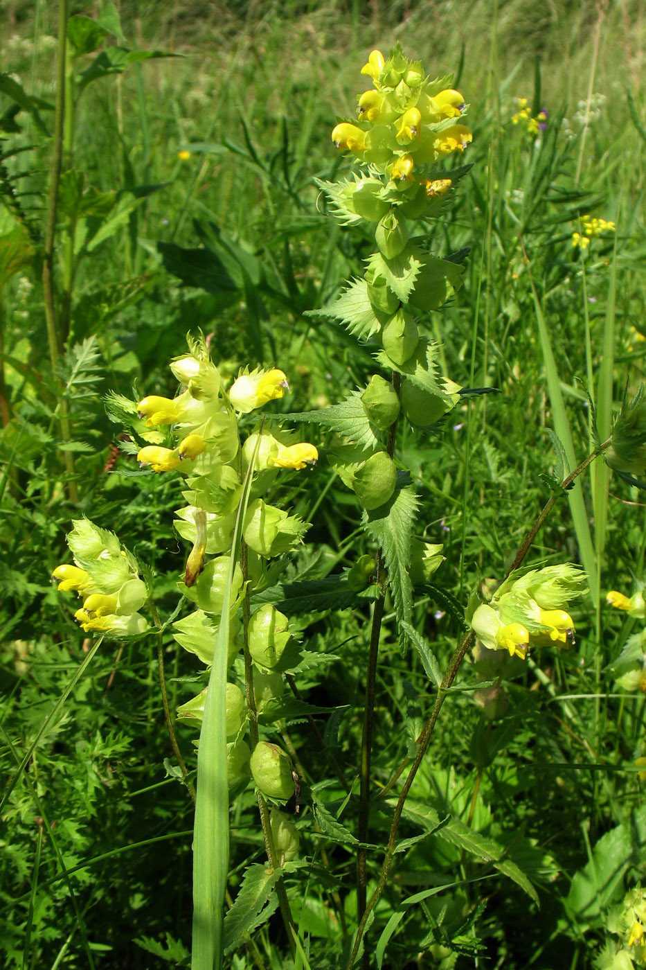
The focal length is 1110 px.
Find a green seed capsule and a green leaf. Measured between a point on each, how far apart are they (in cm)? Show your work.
Green seed capsule: pixel (268, 637), depth ≈ 26.8 cm
Green leaf: pixel (397, 545), depth ≈ 27.2 cm
Difference across the image ≈ 3.8 cm
Depth difference = 27.2 − 26.8 = 0.4 cm
Total distance = √(difference across the image² + depth difference²) = √(3.8² + 0.4²) = 3.8 cm
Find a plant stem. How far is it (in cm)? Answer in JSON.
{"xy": [369, 701], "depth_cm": 29.4}
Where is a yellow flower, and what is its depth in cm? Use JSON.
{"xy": [257, 389], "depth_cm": 27.0}
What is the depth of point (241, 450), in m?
0.27
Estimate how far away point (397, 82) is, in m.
0.27
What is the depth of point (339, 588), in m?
0.30
